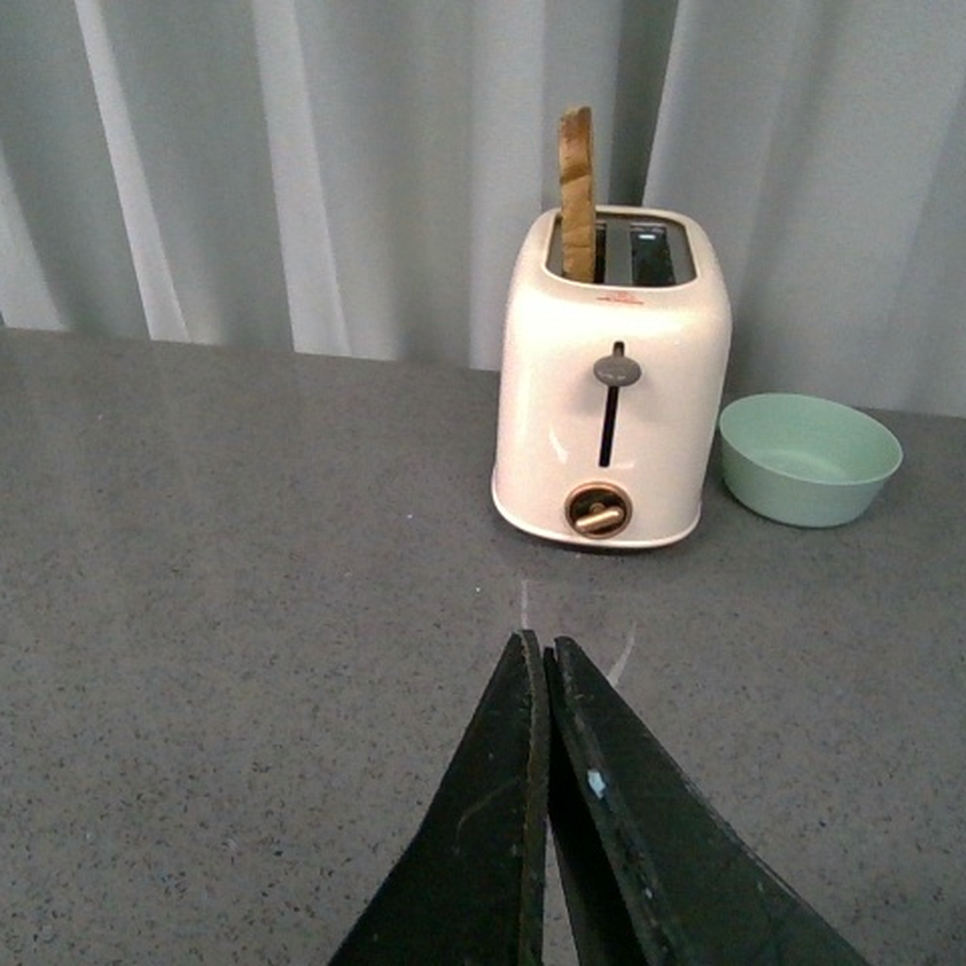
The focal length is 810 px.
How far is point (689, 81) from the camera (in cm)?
54.1
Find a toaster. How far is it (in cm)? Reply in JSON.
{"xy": [614, 363], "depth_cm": 40.8}
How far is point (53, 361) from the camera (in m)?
0.754
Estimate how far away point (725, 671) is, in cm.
42.7
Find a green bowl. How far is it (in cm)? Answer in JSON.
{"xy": [797, 484], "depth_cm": 50.8}
